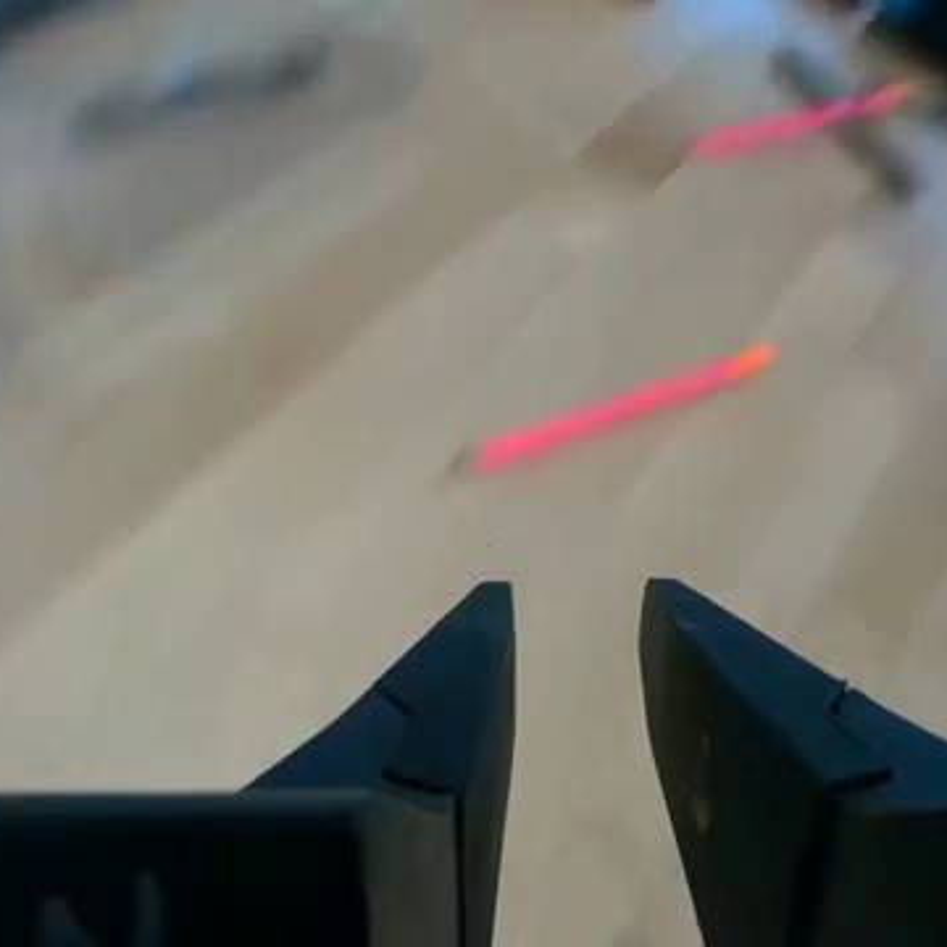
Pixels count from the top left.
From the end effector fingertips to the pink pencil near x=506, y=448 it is 11.0 inches.
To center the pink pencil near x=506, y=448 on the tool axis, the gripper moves 0.2 inches to the left and 2.4 inches down.
